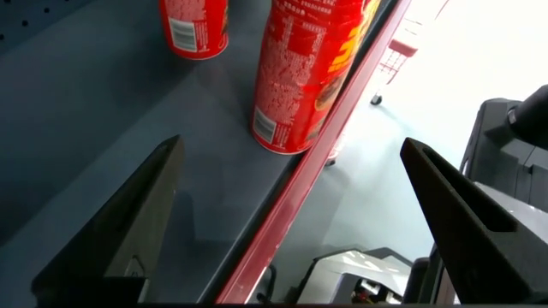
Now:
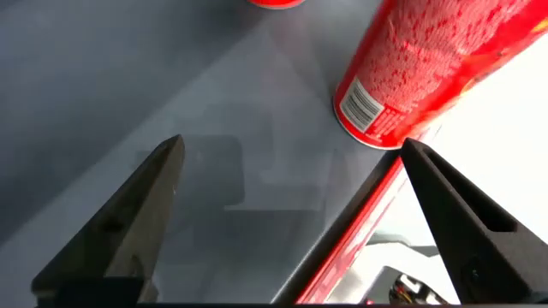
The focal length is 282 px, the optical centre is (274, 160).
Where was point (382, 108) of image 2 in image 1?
[275, 124]
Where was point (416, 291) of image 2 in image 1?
[376, 293]
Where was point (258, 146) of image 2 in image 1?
[195, 164]
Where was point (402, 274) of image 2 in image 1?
[361, 279]
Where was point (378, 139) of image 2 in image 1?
[282, 147]
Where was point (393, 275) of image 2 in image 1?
[353, 281]
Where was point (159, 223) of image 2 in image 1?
on the gripper
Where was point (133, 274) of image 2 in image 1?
on the gripper
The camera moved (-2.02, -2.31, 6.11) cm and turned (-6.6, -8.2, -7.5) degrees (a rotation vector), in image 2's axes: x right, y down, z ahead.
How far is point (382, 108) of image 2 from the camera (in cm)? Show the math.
Match in image 1: (275, 124)
Lens distortion: small
With the camera's turn undone = (275, 124) rotated by (6.6, 8.2, 7.5) degrees = (323, 93)
Parallax in x = 323 - 382 = -59 px
Pixels from centre = 323 - 274 = 49 px
Depth = (focal length · move right - pixels from centre · move ahead) / parallax = (282 · (-2.02) - 49 · 6.11) / (-59) = (-569.64 - 299.39) / (-59) = -869.03 / (-59) = 14.7 cm
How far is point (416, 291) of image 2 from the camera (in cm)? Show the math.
Match in image 1: (376, 293)
Lens distortion: small
With the camera's turn undone = (376, 293) rotated by (6.6, 8.2, 7.5) degrees = (401, 276)
Parallax in x = 401 - 416 = -15 px
Pixels from centre = 401 - 274 = 127 px
Depth = (focal length · move right - pixels from centre · move ahead) / parallax = (282 · (-2.02) - 127 · 6.11) / (-15) = (-569.64 - 775.97) / (-15) = -1345.61 / (-15) = 89.7 cm
